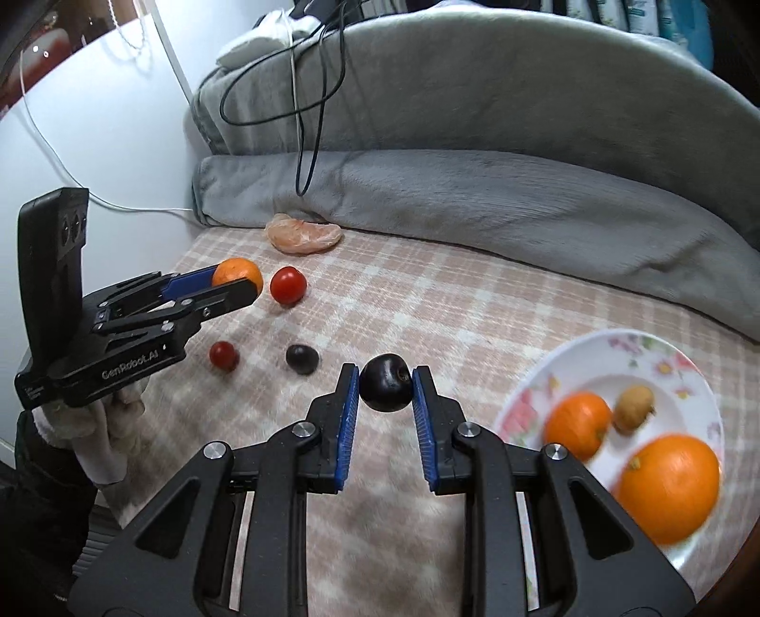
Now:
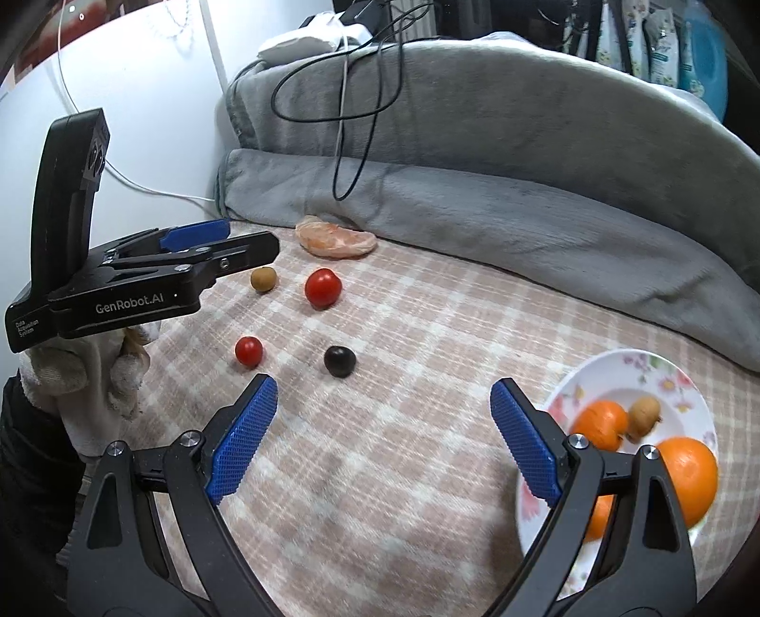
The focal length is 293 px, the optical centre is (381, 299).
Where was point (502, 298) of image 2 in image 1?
[473, 280]
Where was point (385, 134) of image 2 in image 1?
[341, 123]
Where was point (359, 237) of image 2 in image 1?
[324, 230]
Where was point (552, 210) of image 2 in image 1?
[520, 179]
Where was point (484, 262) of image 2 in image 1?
[453, 243]
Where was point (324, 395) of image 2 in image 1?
[290, 394]
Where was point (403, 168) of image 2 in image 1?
[361, 154]
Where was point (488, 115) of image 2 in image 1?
[439, 87]
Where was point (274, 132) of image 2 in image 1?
[241, 135]
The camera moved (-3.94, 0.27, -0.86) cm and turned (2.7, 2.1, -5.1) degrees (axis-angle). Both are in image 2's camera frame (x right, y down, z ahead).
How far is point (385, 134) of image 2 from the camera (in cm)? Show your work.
Same point in image 1: (341, 123)
Lens distortion: too large to triangulate
Depth ≈ 27.7 cm
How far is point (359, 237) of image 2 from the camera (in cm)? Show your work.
Same point in image 1: (324, 230)
Lens distortion: small
With the camera's turn undone = (324, 230) rotated by (-2.7, -2.1, 5.1) degrees = (319, 239)
Shift in x = 319 − 359 = -40 px
Pixels from centre = 319 − 381 = -62 px
Depth = (focal length × move right − pixels from centre × move ahead) / shift = (293 × (-3.94) − (-62) × (-0.86)) / (-40) = (-1154.42 − 53.32) / (-40) = -1207.74 / (-40) = 30.2 cm
